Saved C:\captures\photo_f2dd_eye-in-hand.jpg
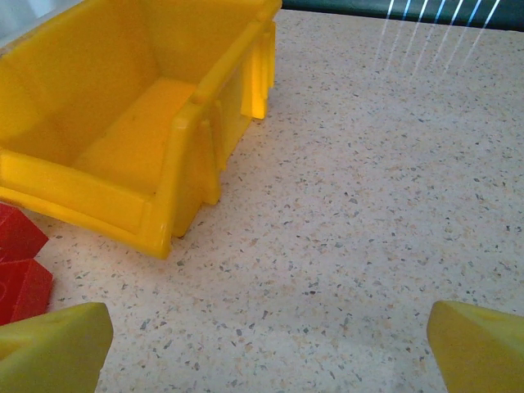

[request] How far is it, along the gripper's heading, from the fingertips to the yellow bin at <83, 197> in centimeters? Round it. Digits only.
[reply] 8
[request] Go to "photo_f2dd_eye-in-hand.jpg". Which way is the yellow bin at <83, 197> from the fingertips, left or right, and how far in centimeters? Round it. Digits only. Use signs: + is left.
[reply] 9
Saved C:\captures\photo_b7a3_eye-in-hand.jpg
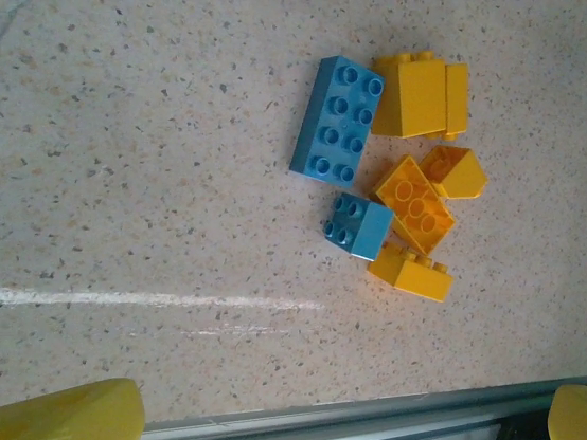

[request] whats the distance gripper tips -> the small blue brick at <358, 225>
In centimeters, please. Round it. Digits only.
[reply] 15
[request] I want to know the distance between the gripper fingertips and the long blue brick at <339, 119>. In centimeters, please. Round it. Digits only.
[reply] 17
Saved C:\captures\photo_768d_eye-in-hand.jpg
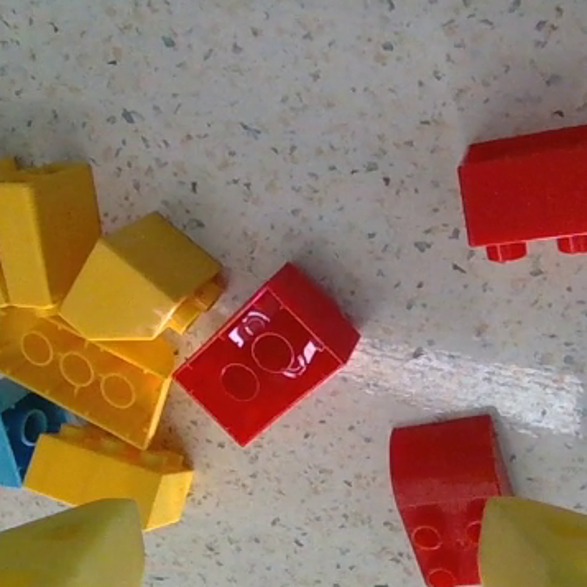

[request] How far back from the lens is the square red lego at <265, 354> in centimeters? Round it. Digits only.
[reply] 19
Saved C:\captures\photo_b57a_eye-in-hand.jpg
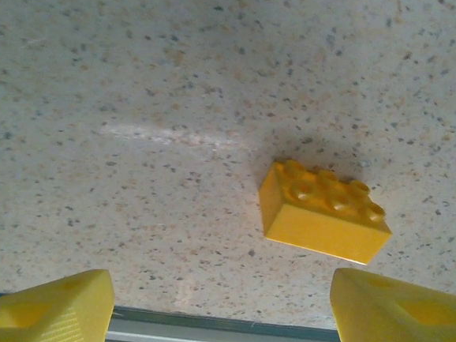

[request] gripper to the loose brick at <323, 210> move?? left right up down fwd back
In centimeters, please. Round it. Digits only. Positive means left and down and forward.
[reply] (-4, -1, 3)
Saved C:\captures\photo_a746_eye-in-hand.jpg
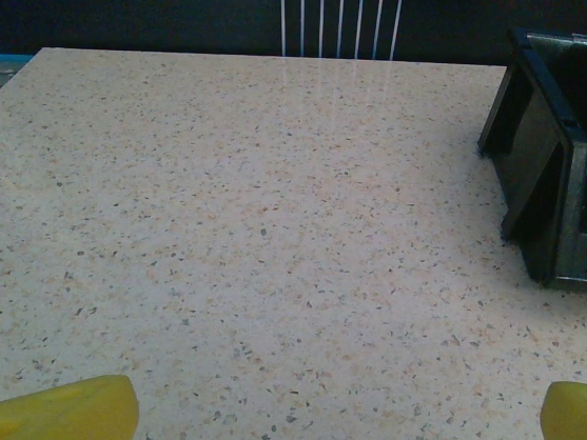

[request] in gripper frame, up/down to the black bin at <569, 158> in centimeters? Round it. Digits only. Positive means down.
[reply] -3
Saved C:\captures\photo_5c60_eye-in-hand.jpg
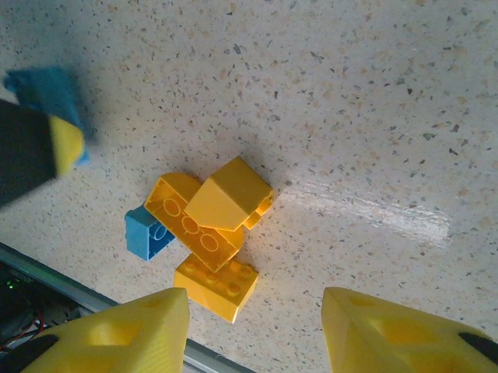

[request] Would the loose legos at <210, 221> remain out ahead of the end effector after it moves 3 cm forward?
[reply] yes
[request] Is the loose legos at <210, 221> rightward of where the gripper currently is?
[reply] no
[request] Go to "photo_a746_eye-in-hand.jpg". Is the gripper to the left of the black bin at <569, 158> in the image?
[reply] yes
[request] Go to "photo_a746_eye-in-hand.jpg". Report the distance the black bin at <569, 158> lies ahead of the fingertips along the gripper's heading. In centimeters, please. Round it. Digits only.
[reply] 12
